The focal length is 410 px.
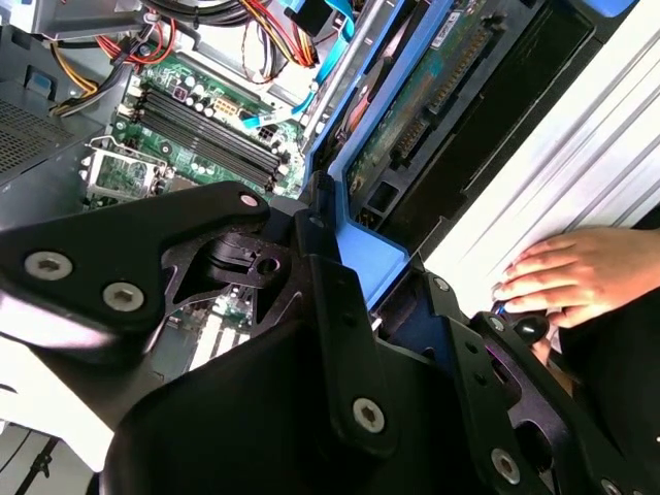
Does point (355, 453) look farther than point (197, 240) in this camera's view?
No

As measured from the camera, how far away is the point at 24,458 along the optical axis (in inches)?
49.83

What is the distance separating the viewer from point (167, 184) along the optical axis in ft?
1.312

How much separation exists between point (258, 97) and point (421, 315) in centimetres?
30.1

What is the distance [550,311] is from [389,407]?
1.501 ft

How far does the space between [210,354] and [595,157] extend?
17.45 inches

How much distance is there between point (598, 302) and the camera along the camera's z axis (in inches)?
16.47

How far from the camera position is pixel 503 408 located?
8.3 centimetres

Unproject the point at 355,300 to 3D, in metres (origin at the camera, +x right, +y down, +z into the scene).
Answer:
(0.006, 0.012, 0.090)

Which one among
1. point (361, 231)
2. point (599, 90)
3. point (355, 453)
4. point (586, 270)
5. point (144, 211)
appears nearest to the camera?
point (355, 453)

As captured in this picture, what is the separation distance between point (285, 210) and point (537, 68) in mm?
81

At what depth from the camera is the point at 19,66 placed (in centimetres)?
35.3

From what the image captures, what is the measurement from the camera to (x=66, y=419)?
6.5 centimetres

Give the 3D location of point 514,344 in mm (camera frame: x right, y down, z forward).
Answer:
(52, 28, 114)

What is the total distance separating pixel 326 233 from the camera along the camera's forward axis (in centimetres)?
11.6

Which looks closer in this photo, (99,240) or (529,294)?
(99,240)

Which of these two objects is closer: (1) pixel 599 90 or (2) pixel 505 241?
(1) pixel 599 90

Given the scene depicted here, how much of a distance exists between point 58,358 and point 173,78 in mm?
340

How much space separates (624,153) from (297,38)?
0.339 meters

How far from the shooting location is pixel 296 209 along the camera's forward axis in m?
0.125

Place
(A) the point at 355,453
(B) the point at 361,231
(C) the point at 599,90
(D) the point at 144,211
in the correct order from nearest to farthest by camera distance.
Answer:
(A) the point at 355,453 < (D) the point at 144,211 < (B) the point at 361,231 < (C) the point at 599,90

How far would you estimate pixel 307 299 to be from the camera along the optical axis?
0.292ft

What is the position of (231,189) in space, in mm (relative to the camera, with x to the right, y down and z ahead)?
(-26, -15, 110)
